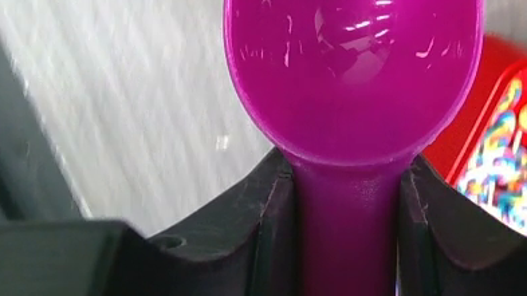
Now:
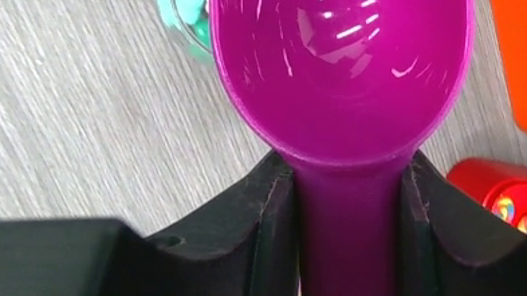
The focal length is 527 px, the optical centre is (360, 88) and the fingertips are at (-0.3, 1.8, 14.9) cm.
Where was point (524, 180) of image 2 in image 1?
out of view
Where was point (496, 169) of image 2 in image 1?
[513, 51]
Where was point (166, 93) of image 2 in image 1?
out of view
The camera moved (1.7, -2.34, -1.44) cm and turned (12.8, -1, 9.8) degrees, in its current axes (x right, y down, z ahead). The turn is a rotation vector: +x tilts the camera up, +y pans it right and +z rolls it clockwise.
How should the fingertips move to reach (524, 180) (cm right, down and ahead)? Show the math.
In image 1: out of view, so can't triangulate
Estimated depth ≈ 34.2 cm
Right of the camera ≈ 10.8 cm
Down from the camera ≈ 6.0 cm
Offset = (right, down, depth) - fingertips = (10.8, 6.0, 34.2) - (-0.3, 1.8, 14.9) = (11.1, 4.2, 19.3) cm
Between the fingers? no
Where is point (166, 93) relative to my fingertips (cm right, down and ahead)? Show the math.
In image 1: out of view, so can't triangulate
Estimated depth ≈ 31.3 cm
Right of the camera = (x - centre x) · depth / focal length = (166 - 360) · 31.3 / 527 = -11.5 cm
Down from the camera = (y - centre y) · depth / focal length = (93 - 88) · 31.3 / 527 = 0.3 cm
Offset = (right, down, depth) - fingertips = (-11.5, 0.3, 31.3) - (-0.3, 1.8, 14.9) = (-11.2, -1.5, 16.4) cm
Between the fingers? no
